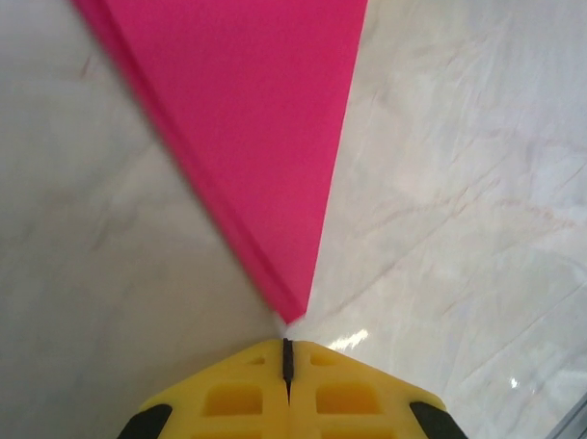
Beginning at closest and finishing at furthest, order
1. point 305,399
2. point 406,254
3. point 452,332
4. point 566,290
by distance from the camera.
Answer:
point 305,399, point 406,254, point 452,332, point 566,290

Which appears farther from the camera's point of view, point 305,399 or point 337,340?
point 337,340

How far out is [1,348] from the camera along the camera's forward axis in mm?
61

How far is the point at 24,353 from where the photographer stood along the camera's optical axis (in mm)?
63

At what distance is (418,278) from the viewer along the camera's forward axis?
119 millimetres

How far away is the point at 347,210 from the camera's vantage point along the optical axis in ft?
0.315

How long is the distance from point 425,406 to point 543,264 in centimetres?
13.4

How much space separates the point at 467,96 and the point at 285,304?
8.1 centimetres

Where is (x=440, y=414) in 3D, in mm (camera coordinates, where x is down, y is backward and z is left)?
(31, -61, -24)

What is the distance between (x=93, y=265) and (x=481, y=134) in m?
0.114

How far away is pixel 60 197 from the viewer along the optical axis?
61 millimetres

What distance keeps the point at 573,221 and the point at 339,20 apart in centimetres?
15.5

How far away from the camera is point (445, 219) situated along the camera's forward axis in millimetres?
119

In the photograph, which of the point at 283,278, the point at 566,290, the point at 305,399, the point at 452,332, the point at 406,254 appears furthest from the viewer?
the point at 566,290

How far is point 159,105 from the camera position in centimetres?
6.6

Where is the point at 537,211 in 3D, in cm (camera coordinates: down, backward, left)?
(-0.3, -15.1, -9.7)

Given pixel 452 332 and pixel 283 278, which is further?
pixel 452 332

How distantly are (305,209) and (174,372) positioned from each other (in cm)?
4.5

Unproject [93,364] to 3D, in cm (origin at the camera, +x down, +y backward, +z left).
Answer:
(2.8, -7.0, 3.8)

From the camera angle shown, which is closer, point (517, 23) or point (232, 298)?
point (232, 298)

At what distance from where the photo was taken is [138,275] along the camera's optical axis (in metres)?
0.071

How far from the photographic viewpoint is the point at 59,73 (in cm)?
5.7

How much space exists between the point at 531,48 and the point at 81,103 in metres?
0.134
